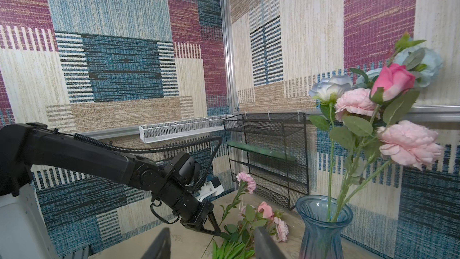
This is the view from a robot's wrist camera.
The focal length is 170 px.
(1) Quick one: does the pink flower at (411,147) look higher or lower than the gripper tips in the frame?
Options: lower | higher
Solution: higher
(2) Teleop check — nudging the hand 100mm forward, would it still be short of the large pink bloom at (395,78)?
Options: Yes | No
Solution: Yes
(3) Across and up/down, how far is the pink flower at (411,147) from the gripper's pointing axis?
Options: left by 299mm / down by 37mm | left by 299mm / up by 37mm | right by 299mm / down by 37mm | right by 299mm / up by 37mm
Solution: right by 299mm / down by 37mm
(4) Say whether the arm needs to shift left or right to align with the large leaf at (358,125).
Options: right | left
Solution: right
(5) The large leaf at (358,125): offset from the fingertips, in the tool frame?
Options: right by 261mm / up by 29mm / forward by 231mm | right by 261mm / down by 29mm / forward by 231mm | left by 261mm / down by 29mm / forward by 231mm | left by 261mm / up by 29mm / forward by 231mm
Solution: right by 261mm / down by 29mm / forward by 231mm
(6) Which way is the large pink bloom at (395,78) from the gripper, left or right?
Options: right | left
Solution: right
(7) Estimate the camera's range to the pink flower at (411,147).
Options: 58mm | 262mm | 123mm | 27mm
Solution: 262mm
